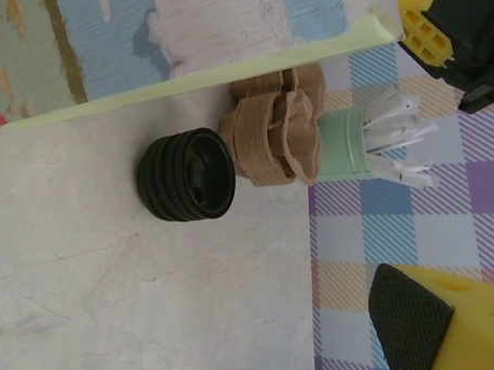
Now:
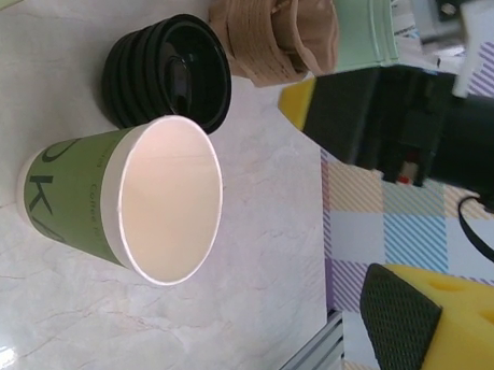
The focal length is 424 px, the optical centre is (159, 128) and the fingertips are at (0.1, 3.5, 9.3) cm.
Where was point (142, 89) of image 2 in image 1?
[171, 180]
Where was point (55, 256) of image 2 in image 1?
[92, 304]
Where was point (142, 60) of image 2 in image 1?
[172, 159]
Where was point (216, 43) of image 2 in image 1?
[226, 150]
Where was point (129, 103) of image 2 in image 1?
[159, 189]
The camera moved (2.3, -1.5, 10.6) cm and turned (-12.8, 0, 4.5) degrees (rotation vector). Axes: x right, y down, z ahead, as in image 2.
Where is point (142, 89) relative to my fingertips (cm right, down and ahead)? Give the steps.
In image 1: (171, 180)
Lens distortion: small
Corrected for the turn = (171, 180) rotated by (12.8, 0, -4.5) degrees = (171, 84)
Parallax in x = 171 - 142 = 29 px
Pixels from centre = 171 - 159 = 12 px
Depth = (focal length × move right - pixels from centre × move ahead) / parallax = (424 × 2.3 - 12 × 10.6) / 29 = (975.2 - 127.2) / 29 = 848 / 29 = 29.2 cm
Right of the camera = (x - centre x) × depth / focal length = (142 - 159) × 29.2 / 424 = -1.2 cm
Down from the camera = (y - centre y) × depth / focal length = (89 - 128) × 29.2 / 424 = -2.7 cm
From the fingertips = (right, down, depth) - fingertips = (-1.2, -2.7, 29.2) - (0.1, 3.5, 9.3) = (-1.3, -6.2, 19.9) cm
Would the fingertips close on that exact spot? no
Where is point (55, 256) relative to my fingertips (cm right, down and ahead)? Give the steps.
In image 1: (92, 304)
Lens distortion: small
Corrected for the turn = (92, 304) rotated by (12.8, 0, -4.5) degrees = (106, 205)
Parallax in x = 106 - 55 = 51 px
Pixels from centre = 106 - 159 = -53 px
Depth = (focal length × move right - pixels from centre × move ahead) / parallax = (424 × 2.3 - (-53) × 10.6) / 51 = (975.2 - (-561.8)) / 51 = 1537 / 51 = 30.1 cm
Right of the camera = (x - centre x) × depth / focal length = (55 - 159) × 30.1 / 424 = -7.4 cm
Down from the camera = (y - centre y) × depth / focal length = (256 - 128) × 30.1 / 424 = 9.1 cm
From the fingertips = (right, down, depth) - fingertips = (-7.4, 9.1, 30.1) - (0.1, 3.5, 9.3) = (-7.5, 5.6, 20.8) cm
Would the fingertips close on that exact spot? no
